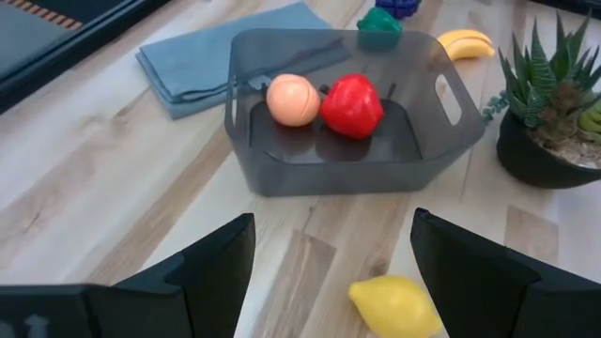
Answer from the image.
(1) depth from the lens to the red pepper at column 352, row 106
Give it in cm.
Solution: 27.8cm
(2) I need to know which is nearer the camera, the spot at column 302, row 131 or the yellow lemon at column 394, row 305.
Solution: the yellow lemon at column 394, row 305
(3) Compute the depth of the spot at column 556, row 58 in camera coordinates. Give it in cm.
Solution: 25.2cm
